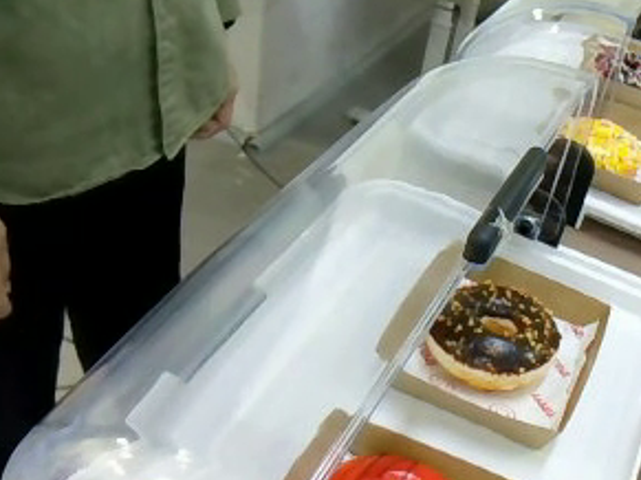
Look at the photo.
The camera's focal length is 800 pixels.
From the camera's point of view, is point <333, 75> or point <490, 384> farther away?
Point <333, 75>
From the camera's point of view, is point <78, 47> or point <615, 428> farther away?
Point <78, 47>
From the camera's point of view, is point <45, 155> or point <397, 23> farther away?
Point <397, 23>
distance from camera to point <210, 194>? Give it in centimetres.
Around 217 cm
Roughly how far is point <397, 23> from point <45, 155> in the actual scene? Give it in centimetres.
Around 235 cm
